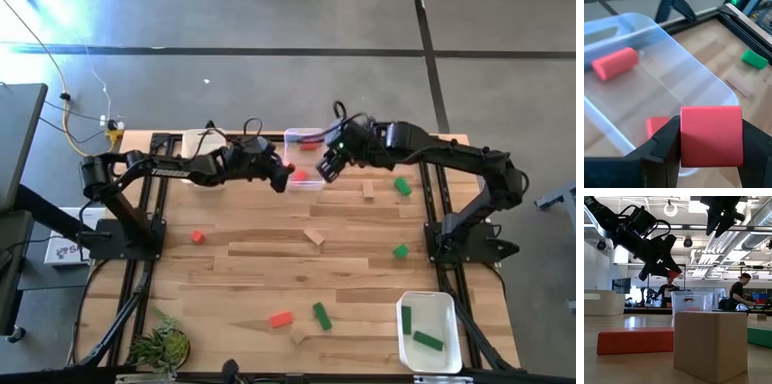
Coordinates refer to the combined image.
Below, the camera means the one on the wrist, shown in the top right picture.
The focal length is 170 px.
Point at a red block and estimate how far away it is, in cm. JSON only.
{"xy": [711, 134], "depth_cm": 8.6}
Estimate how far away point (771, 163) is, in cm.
6.1
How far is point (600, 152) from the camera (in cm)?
19.7
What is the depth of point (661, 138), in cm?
7.4
